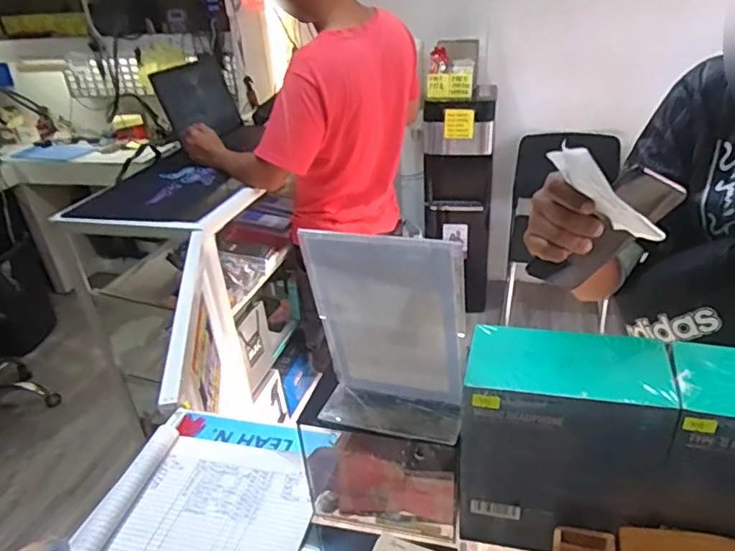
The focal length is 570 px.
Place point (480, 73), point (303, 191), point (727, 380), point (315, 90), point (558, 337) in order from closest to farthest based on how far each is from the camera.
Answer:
point (727, 380) → point (558, 337) → point (315, 90) → point (303, 191) → point (480, 73)

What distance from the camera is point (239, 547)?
540 millimetres

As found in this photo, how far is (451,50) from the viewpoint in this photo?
2587mm

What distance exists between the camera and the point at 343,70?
1387 millimetres

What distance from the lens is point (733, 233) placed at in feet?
2.34

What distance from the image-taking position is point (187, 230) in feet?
4.02

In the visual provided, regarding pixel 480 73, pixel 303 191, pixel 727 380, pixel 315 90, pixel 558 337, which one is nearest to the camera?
pixel 727 380

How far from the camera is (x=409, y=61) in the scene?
1.56m

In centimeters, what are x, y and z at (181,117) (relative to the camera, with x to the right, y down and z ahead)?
(-55.2, -46.4, 177.8)

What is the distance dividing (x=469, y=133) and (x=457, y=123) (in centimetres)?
6.4

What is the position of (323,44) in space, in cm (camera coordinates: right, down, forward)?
(-9.7, -52.5, 137.1)

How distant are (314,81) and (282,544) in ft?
3.50

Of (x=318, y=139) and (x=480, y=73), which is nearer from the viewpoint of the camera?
(x=318, y=139)

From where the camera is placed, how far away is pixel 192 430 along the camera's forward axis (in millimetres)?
689

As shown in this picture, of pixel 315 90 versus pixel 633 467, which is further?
pixel 315 90

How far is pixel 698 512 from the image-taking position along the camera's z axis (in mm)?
443

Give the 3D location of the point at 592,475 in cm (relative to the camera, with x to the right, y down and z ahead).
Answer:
(19.2, 17.1, 46.1)

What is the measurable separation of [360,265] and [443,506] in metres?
0.25

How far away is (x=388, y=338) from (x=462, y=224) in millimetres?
2235

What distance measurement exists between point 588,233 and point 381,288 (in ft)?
0.72

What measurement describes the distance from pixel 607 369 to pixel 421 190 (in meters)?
2.46

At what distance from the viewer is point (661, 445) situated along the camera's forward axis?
42.6 centimetres

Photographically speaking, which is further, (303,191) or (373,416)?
(303,191)
